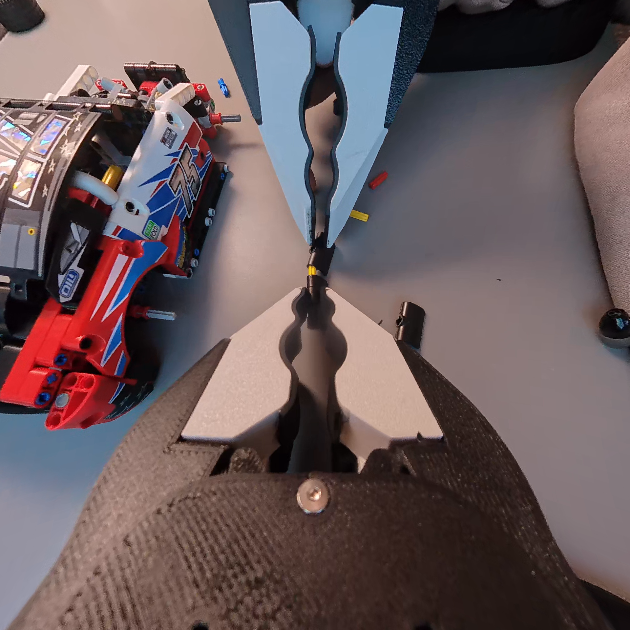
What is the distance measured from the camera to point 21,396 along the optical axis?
0.105 meters

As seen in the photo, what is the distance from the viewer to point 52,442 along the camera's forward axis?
0.145m

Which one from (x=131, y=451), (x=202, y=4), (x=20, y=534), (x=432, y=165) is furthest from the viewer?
(x=202, y=4)

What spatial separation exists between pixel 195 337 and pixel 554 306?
21.1 centimetres

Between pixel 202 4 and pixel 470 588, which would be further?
pixel 202 4

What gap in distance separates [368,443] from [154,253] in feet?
0.454

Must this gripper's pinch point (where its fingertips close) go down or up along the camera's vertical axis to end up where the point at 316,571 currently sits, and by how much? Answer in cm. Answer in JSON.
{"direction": "down", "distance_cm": 5.5}

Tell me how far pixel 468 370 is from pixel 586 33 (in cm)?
28.5

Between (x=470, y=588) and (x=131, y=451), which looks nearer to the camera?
(x=470, y=588)

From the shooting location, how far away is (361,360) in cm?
8.7

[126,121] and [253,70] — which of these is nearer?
[253,70]

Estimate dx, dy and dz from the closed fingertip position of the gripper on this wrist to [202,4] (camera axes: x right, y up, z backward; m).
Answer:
(-0.116, 0.307, -0.121)

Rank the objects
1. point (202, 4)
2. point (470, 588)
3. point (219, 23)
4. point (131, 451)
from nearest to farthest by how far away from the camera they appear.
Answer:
point (470, 588) → point (131, 451) → point (219, 23) → point (202, 4)

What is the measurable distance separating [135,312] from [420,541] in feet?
0.527

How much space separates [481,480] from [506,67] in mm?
310

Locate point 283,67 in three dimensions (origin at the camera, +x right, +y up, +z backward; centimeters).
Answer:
(-1.4, 10.9, -11.6)

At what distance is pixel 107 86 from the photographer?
0.183 m

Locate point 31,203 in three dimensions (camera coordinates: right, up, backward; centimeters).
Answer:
(-11.9, 4.7, -11.1)

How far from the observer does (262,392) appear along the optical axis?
7.6 cm

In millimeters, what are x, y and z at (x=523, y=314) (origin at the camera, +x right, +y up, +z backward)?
(120, 0, -152)

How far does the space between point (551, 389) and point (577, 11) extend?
28.4 cm

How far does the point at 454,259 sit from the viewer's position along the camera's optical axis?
166 millimetres

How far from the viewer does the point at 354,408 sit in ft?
0.233

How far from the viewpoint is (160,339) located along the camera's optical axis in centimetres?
16.1

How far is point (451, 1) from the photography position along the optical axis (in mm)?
192

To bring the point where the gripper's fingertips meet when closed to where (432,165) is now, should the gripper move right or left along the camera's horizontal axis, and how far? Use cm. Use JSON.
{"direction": "right", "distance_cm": 8.5}

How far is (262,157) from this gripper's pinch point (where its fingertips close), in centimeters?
12.4
